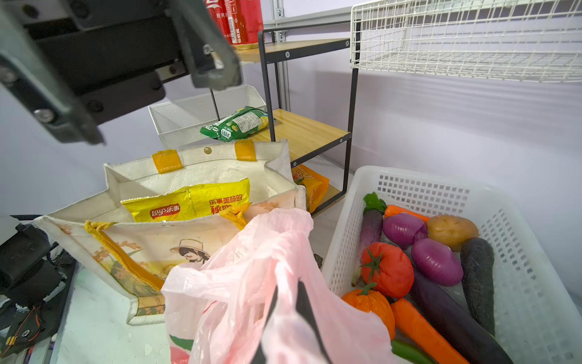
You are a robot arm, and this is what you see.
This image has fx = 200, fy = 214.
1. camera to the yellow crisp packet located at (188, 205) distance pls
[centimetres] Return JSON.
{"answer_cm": 30.8}
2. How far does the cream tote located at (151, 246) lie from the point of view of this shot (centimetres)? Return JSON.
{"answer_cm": 26.8}
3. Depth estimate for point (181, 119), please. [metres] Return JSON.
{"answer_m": 0.631}
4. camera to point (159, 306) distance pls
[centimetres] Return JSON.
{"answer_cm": 36.1}
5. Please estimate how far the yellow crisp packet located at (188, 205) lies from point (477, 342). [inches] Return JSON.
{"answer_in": 16.2}
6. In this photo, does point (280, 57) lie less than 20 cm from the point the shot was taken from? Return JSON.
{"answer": false}
